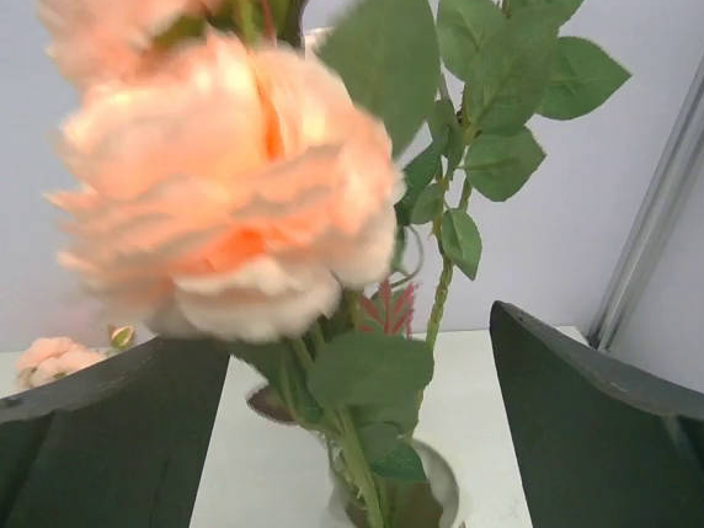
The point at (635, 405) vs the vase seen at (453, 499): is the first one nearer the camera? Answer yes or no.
Yes.
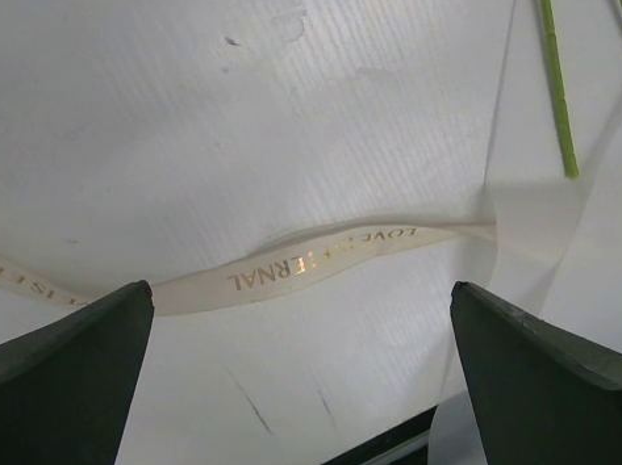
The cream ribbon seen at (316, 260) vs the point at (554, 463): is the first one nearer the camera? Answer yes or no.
No.
